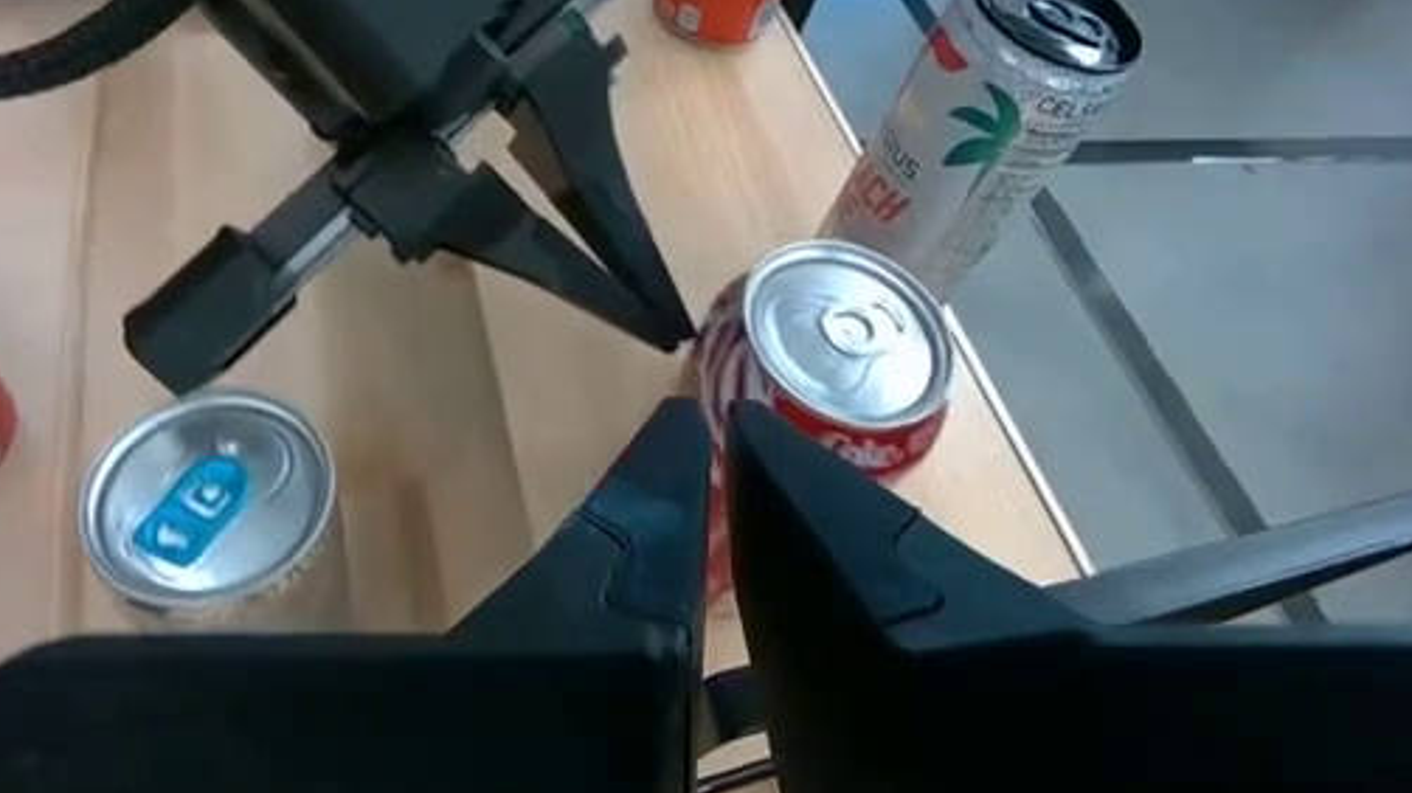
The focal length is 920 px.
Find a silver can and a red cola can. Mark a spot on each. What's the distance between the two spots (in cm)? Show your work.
Silver can: at (206, 504), depth ~ 20.1 cm
Red cola can: at (825, 341), depth ~ 21.9 cm
Difference in the image plane ~ 14.4 cm
Depth difference = 21.9 - 20.1 = 1.8 cm
Distance = sqrt(difference in the image plane**2 + depth difference**2) = sqrt(14.4**2 + 1.8**2) = 14.5 cm
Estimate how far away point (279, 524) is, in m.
0.202
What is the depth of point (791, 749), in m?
0.078
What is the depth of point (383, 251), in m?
0.411
